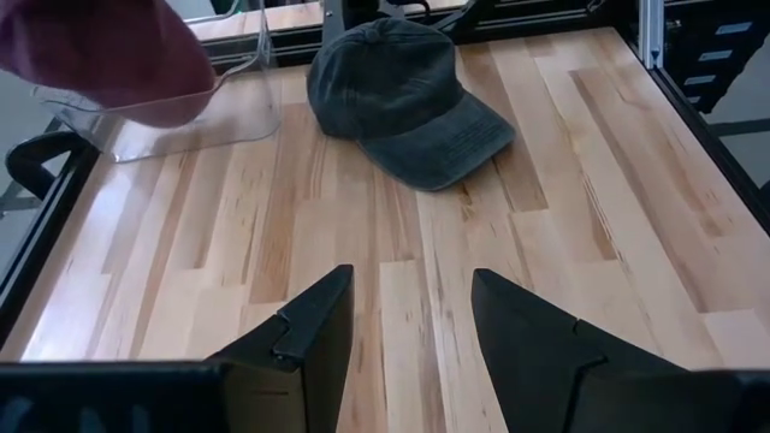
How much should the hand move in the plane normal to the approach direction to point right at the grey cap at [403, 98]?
0.6 centimetres to the right, then 3.5 centimetres up.

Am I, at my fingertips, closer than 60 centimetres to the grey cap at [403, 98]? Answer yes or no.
Yes.

